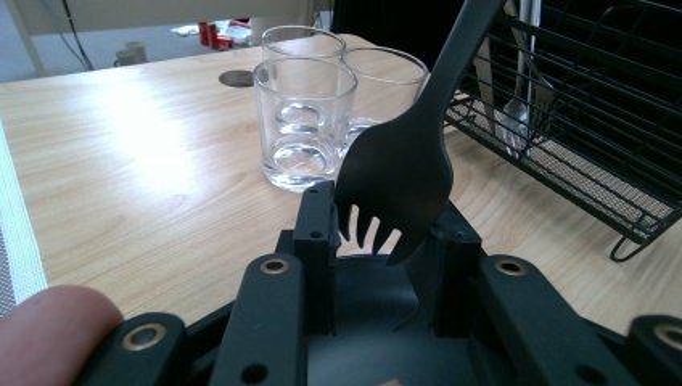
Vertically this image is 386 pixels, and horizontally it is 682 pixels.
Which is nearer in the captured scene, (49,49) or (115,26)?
(115,26)

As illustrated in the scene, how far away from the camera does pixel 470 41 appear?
7.6cm

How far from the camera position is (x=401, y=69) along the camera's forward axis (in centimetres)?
31.1

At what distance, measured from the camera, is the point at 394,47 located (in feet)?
4.840

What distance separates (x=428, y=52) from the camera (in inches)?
53.49

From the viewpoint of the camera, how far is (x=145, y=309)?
19.4 centimetres

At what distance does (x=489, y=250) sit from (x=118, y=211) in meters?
0.270

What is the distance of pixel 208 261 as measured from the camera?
22.3 centimetres

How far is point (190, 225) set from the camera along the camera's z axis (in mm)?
242

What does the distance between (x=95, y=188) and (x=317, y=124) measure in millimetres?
173

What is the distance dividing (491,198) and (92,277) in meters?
0.302

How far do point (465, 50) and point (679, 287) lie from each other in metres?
0.305

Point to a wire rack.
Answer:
(597,121)

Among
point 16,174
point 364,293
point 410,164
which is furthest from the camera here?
point 16,174

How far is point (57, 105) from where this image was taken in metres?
0.331

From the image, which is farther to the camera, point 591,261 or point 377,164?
point 591,261

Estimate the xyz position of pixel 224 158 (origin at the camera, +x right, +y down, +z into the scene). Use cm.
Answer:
(-10.1, -3.0, 30.3)

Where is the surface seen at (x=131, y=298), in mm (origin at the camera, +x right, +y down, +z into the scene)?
(-119, 60, 198)
